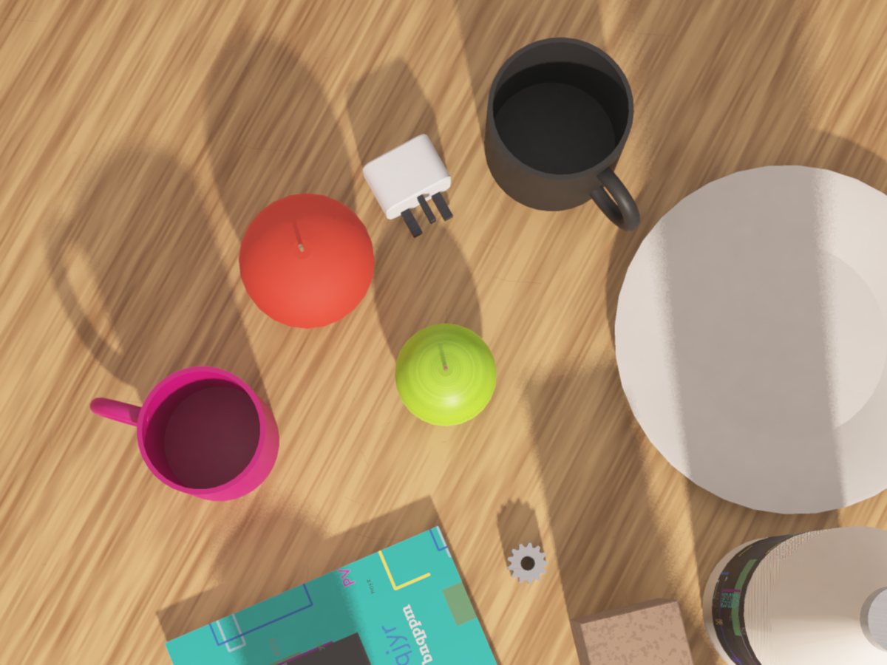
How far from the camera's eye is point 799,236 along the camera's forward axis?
44.20 inches

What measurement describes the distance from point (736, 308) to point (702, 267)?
3.3cm

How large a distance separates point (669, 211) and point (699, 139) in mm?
58

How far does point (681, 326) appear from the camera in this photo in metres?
1.115

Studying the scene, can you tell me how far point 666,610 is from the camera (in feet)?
3.286

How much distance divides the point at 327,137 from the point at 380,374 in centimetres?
15.6

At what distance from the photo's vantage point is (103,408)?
40.97 inches

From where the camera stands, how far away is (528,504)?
1.105 metres

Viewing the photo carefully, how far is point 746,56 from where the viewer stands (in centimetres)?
114.5

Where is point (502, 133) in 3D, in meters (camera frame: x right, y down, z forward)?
(0.037, -0.127, 1.134)

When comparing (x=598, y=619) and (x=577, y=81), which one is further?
(x=577, y=81)

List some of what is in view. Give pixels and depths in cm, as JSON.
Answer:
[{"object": "gear", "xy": [535, 558], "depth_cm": 108.2}, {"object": "charger", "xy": [409, 182], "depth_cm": 110.0}]

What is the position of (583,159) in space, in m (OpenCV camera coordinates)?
(0.089, -0.110, 1.131)

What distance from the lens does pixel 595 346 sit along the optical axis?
111.9 cm

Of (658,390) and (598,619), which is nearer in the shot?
(598,619)

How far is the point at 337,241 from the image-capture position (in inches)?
41.55
